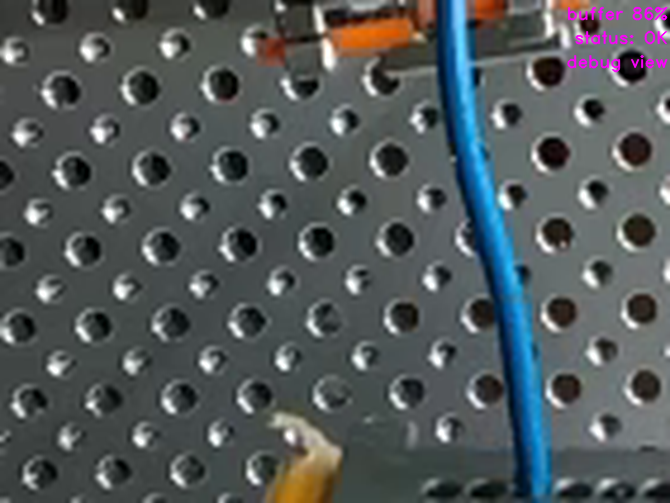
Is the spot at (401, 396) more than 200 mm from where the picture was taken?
yes
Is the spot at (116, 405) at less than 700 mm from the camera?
yes
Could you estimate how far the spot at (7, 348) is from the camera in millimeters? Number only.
380
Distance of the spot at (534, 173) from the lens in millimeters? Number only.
337
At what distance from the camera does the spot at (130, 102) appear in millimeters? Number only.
358
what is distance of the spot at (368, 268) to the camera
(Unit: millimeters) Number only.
353
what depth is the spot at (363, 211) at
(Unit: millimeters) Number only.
350
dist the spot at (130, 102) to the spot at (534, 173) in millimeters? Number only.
99
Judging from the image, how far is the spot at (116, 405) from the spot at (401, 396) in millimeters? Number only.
75
